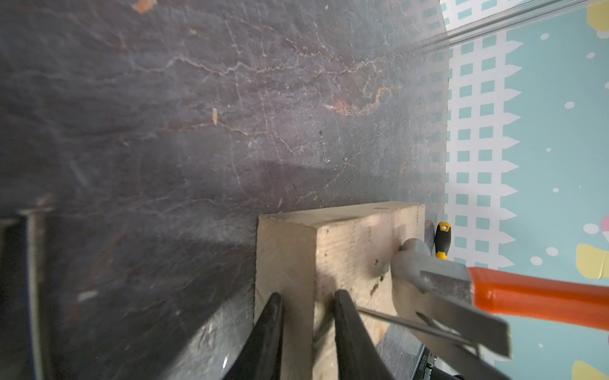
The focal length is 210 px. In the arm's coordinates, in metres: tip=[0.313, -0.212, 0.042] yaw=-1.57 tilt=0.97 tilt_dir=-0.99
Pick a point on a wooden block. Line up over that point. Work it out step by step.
Wooden block: pixel (324, 250)
Going straight down, the gripper lands at: (307, 304)
Offset right in the picture ≈ 0.000 m
Offset up in the picture ≈ 0.024 m
Picture right, in the arm's axes = (cos(yaw), sin(yaw)) = (cos(-1.57), sin(-1.57)) = (0.001, -1.000)
Picture up, in the arm's axes = (-sin(yaw), cos(yaw)) = (1.000, 0.001)
Move = offset right * picture right + offset up * picture up = 0.000 * (0.001, -1.000) + 0.024 * (1.000, 0.001) = (0.024, 0.000) m
Goal = tip + move = (0.313, -0.212) + (0.024, 0.000) = (0.337, -0.212) m
Length of the move = sqrt(0.024^2 + 0.000^2) = 0.024 m
Lined up before moving (within 0.02 m)? 0.024 >= 0.02, so no
